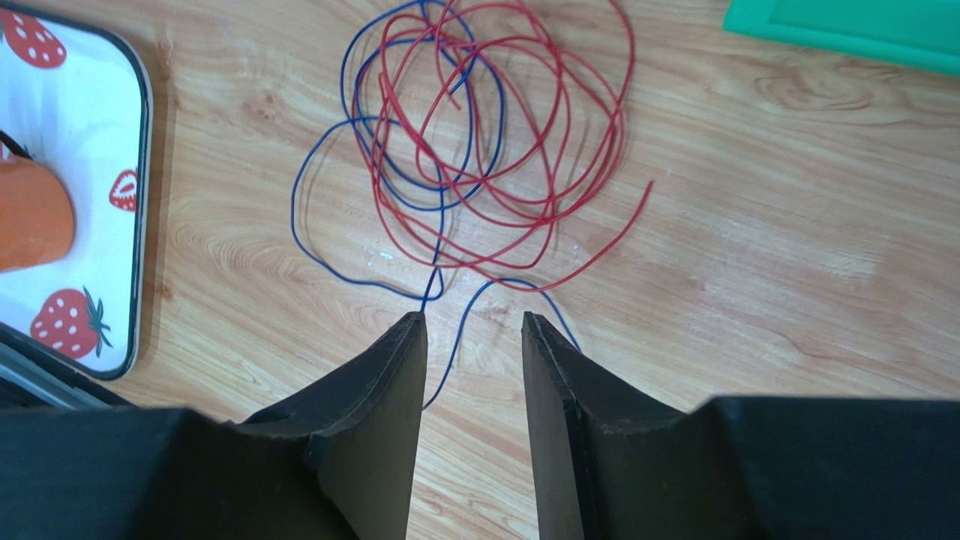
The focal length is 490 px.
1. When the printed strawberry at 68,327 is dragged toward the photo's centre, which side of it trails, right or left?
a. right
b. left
b.
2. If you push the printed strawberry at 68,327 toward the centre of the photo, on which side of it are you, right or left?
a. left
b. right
a.
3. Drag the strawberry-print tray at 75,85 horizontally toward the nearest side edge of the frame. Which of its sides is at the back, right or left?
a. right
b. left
a.
